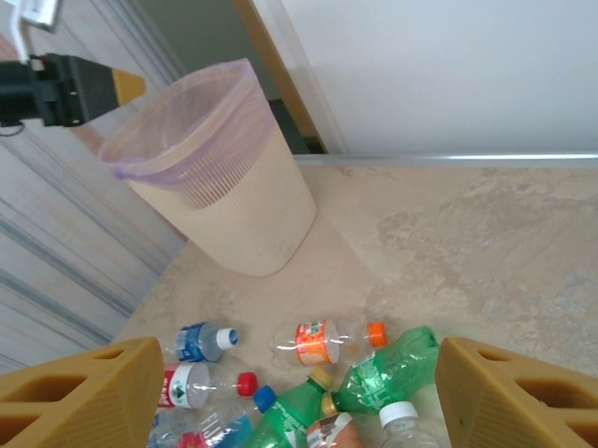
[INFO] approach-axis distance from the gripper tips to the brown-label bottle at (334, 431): 17.8 cm.
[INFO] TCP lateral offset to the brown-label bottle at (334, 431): Right by 3.8 cm.
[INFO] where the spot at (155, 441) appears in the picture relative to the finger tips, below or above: Below.
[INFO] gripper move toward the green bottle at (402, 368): Right by 11.4 cm, down by 25.6 cm, forward by 22.3 cm.
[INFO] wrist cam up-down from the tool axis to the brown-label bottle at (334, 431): Down by 30.1 cm.
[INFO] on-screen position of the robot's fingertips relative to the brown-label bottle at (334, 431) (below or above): Above.
